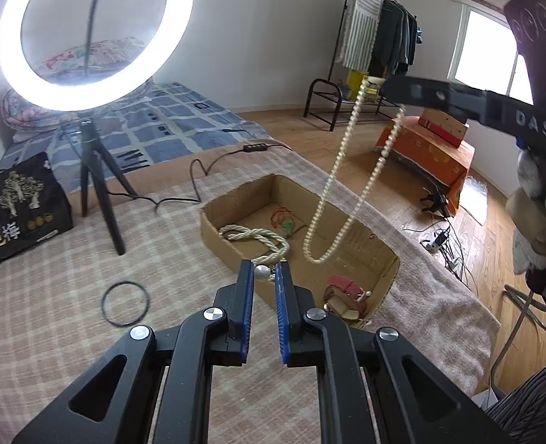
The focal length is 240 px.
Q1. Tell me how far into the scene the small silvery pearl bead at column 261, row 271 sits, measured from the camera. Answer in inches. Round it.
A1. 5

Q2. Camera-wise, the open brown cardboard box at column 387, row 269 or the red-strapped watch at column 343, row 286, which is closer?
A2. red-strapped watch

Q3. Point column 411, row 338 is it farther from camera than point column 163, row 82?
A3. No

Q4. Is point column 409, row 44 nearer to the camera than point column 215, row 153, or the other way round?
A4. point column 215, row 153

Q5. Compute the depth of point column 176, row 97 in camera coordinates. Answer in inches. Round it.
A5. 38

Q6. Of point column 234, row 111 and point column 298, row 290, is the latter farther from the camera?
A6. No

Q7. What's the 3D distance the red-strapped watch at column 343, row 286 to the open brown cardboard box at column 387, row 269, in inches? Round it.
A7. 5

